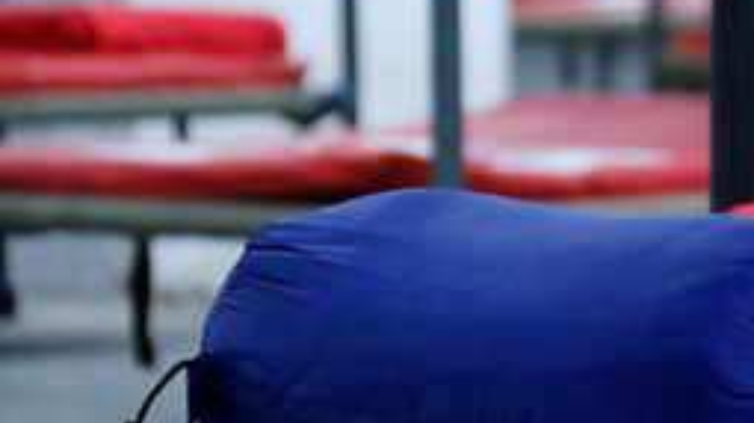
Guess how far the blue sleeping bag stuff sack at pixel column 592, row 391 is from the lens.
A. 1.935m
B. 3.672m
A
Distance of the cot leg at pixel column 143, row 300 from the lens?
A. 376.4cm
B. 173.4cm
A
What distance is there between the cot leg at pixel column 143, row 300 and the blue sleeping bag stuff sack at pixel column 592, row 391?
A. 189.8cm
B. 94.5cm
A
